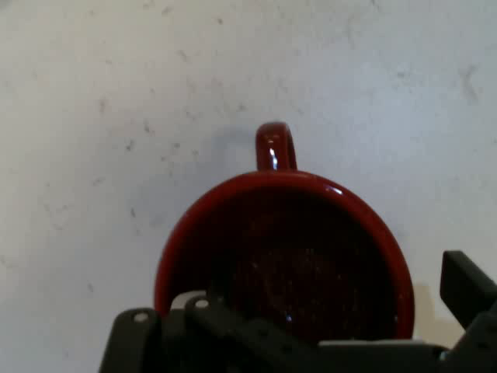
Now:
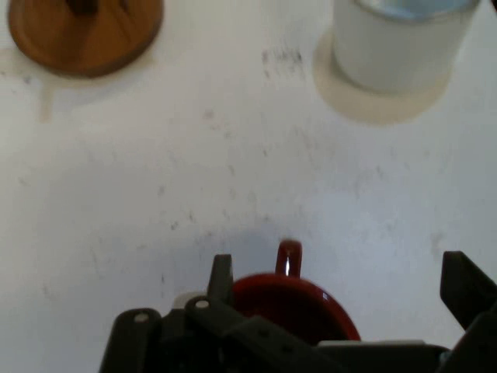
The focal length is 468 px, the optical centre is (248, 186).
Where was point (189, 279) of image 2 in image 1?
[165, 205]
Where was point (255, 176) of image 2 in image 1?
[214, 56]
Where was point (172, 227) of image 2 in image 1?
[127, 148]
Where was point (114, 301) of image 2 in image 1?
[83, 252]
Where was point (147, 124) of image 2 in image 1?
[61, 25]
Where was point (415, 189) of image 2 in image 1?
[426, 14]
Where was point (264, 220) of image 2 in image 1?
[238, 109]
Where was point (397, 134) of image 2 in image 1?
out of view
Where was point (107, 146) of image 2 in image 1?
[22, 67]
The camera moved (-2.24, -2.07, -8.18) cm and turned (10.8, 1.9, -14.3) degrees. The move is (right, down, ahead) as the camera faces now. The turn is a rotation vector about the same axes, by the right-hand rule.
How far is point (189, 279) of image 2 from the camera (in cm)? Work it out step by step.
Same point in image 1: (165, 205)
Lens distortion: small
With the camera's turn undone = (165, 205) rotated by (-10.8, -1.9, 14.3) degrees = (134, 271)
Shift in x = 134 - 189 = -55 px
Pixels from centre = 134 - 248 = -114 px
Depth = (focal length × move right - pixels from centre × move ahead) / shift = (468 × (-2.24) - (-114) × (-8.18)) / (-55) = (-1048.32 - 932.52) / (-55) = -1980.84 / (-55) = 36.0 cm
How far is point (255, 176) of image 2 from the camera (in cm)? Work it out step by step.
Same point in image 1: (214, 56)
Lens distortion: small
With the camera's turn undone = (214, 56) rotated by (-10.8, -1.9, 14.3) degrees = (221, 140)
Shift in y = 140 - 176 = -36 px
Pixels from centre = 140 - 186 = -46 px
Depth = (focal length × move down - pixels from centre × move ahead) / shift = (468 × (-2.07) - (-46) × (-8.18)) / (-36) = (-968.76 - 376.28) / (-36) = -1345.04 / (-36) = 37.4 cm
